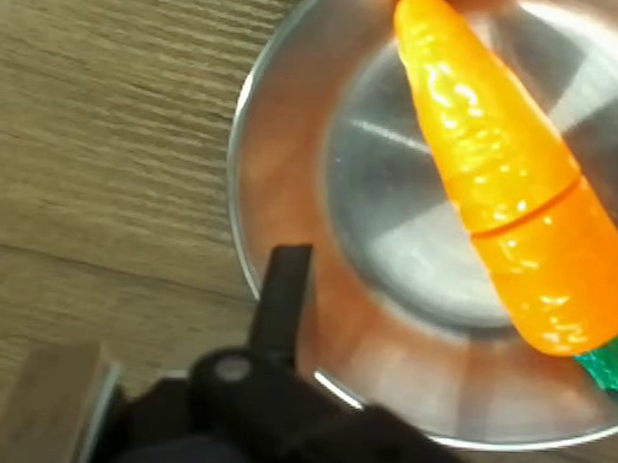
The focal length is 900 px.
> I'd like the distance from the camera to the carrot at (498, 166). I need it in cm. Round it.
21 cm
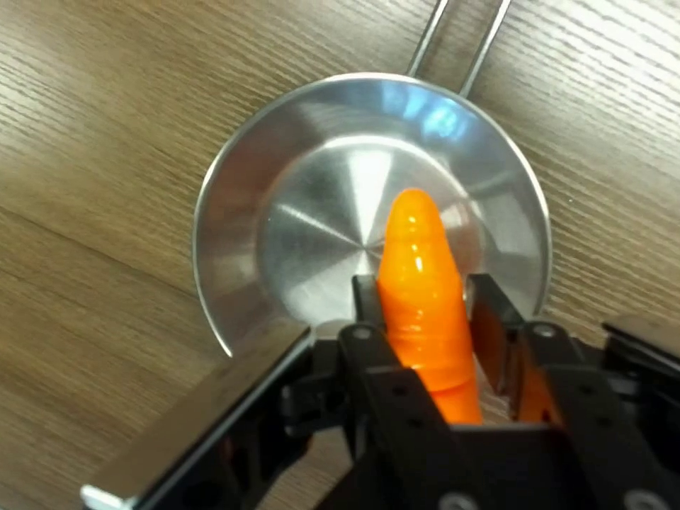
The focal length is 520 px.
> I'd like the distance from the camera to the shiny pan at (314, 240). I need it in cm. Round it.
23 cm
